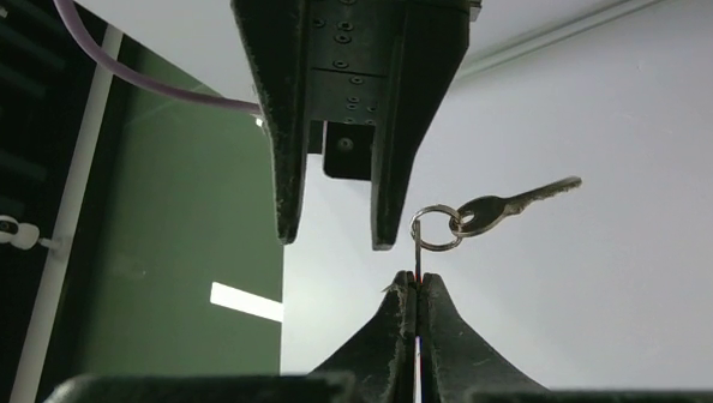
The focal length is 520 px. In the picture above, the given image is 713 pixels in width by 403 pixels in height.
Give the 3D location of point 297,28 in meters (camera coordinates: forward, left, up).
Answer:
(0.162, 0.017, 0.052)

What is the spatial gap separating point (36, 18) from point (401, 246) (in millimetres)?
2922

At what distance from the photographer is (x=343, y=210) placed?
1030 mm

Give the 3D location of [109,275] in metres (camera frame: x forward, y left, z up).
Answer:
(2.892, 1.289, -0.394)

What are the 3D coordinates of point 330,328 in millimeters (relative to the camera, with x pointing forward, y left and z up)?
(945, 44, -230)

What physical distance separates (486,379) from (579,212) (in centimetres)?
74.3

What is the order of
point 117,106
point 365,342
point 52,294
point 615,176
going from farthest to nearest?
point 117,106 → point 52,294 → point 615,176 → point 365,342

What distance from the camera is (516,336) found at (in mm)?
737

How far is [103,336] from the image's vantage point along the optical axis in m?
2.729

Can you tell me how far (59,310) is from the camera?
2988 mm

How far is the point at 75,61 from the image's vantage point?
321.8cm

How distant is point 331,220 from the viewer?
1.038 metres

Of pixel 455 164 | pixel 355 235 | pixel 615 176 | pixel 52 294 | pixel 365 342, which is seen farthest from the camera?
pixel 52 294

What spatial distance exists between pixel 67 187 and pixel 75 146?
239 mm

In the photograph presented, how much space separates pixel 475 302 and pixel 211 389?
31.47 inches

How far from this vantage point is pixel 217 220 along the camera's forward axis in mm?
2564

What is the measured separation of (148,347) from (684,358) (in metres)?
2.406

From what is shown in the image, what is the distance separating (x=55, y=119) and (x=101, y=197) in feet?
1.591

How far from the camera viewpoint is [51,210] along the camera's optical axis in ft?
9.783

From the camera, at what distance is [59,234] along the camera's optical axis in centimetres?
295.6

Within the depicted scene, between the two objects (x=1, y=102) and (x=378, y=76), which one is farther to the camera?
(x=1, y=102)

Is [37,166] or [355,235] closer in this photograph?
[355,235]
